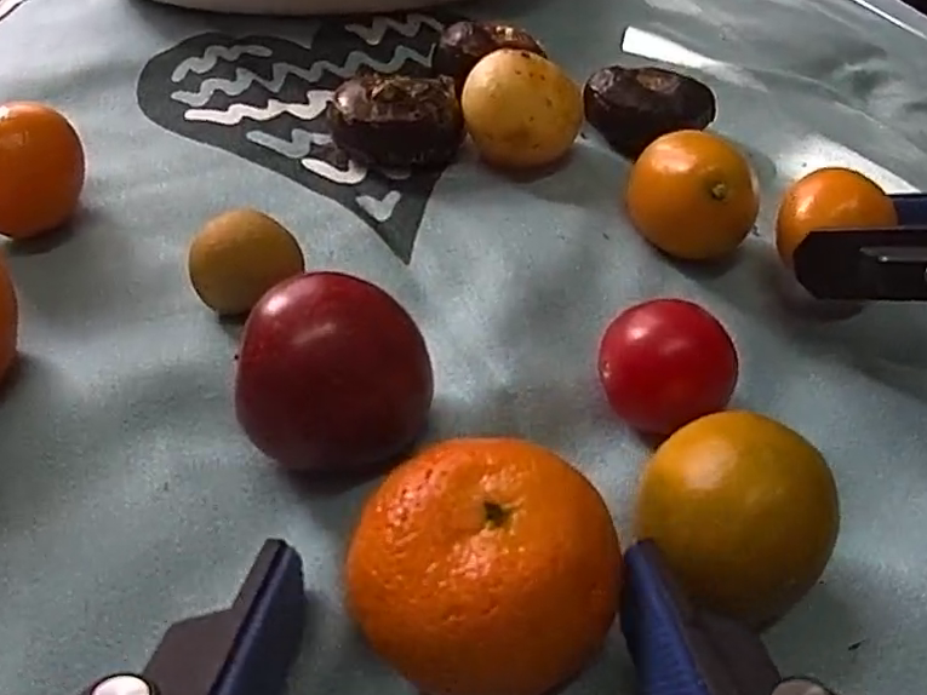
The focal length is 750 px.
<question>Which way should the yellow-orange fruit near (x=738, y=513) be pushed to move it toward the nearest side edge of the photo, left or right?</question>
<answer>right</answer>
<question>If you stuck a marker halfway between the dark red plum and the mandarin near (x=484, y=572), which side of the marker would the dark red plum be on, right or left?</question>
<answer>left</answer>
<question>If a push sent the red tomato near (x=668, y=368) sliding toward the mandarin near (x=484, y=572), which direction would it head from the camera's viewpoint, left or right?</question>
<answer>left</answer>
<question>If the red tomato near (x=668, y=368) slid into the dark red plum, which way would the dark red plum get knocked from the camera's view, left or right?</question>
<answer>left</answer>
